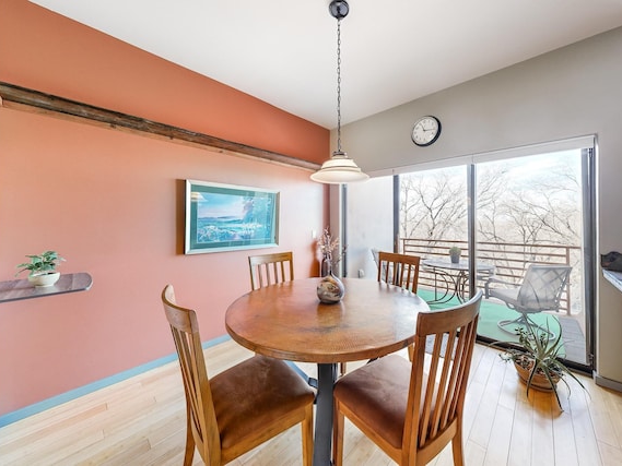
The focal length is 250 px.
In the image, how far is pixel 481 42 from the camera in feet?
7.04

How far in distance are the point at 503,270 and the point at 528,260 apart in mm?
240

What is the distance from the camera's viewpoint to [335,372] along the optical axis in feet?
4.84

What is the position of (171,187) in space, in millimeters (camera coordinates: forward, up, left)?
(2348, 430, 1311)

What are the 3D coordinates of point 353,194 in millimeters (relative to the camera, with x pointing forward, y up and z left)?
(4053, 607, -668)

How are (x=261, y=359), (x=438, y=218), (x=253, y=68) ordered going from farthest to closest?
1. (x=438, y=218)
2. (x=253, y=68)
3. (x=261, y=359)

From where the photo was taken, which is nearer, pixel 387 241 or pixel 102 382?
pixel 102 382

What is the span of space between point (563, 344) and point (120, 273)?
394 centimetres

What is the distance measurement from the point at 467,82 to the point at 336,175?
6.72 ft

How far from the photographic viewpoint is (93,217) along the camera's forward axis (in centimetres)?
194

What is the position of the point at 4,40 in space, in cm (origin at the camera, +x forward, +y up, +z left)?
(162, 127, 202)

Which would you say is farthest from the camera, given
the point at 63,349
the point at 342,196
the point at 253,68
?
the point at 342,196

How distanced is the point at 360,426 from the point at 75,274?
2.10 m

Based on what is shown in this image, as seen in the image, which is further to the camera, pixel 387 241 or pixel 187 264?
pixel 387 241

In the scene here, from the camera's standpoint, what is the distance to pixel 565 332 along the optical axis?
2.39 metres

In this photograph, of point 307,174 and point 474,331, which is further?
point 307,174

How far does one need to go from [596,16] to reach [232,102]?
10.1 ft

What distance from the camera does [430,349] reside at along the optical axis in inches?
106

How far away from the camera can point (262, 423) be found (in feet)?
3.66

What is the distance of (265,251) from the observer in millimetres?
3133

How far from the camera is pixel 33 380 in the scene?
1726 millimetres

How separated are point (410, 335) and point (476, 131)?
98.0 inches

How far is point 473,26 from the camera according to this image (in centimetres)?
197
